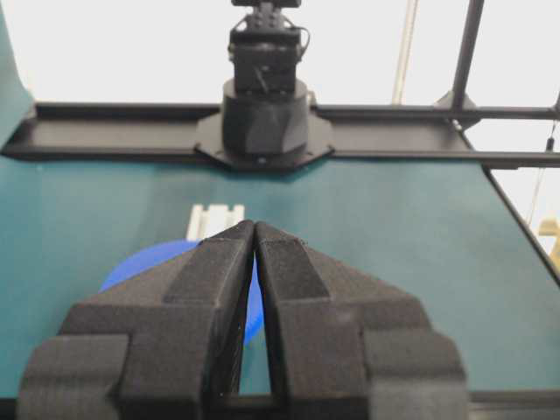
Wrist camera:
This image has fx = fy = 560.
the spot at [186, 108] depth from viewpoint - 96.2 centimetres
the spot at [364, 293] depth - 9.9 centimetres
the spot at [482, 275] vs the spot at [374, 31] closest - The spot at [482, 275]
